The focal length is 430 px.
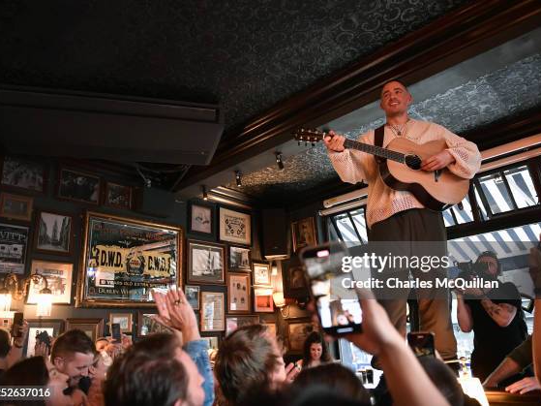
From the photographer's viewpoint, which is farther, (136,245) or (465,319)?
(136,245)

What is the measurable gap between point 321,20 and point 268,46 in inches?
17.4

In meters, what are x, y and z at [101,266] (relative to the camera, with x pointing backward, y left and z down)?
(-4.44, 1.75, 0.66)

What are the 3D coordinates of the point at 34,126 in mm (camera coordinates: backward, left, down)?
(-3324, 1823, -590)

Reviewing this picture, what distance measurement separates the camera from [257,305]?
19.6 ft

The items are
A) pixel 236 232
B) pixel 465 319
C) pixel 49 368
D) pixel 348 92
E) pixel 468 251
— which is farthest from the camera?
pixel 236 232

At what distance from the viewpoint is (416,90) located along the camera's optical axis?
10.5 feet

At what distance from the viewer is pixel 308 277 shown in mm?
802

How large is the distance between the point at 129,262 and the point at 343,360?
10.2 ft

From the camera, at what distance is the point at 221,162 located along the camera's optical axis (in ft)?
14.9

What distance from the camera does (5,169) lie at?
4.05 m

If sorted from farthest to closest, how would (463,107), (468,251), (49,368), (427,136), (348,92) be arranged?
(468,251) → (463,107) → (348,92) → (427,136) → (49,368)

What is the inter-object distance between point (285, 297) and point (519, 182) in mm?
3265

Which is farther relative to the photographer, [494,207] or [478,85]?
[494,207]

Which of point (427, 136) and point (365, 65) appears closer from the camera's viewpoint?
point (427, 136)

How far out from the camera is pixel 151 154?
3.81m

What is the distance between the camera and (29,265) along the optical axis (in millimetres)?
3967

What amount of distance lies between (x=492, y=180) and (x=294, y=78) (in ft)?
8.86

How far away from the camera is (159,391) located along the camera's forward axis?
95 centimetres

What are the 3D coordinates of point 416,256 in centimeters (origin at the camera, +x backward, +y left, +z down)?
(-197, -68, 25)

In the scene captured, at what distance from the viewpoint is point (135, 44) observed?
119 inches

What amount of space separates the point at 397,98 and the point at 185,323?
1594 mm

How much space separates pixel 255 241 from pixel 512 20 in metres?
4.43
